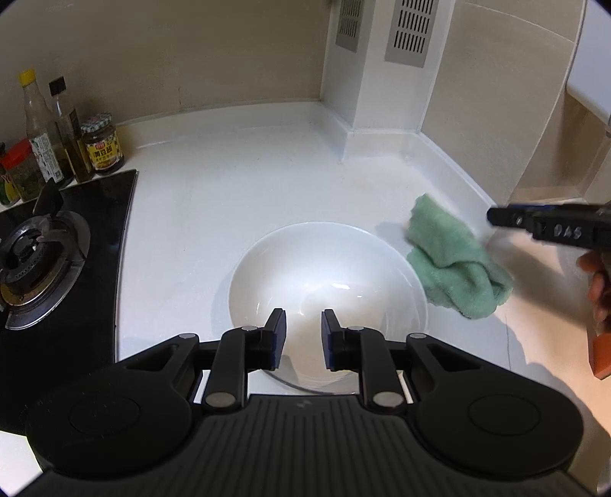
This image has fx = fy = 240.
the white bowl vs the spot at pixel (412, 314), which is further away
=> The white bowl.
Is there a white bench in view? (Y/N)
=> Y.
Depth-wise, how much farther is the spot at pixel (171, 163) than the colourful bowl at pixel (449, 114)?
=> Can't see any colourful bowl.
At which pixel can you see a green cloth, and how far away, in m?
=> (454, 263), 0.240 m
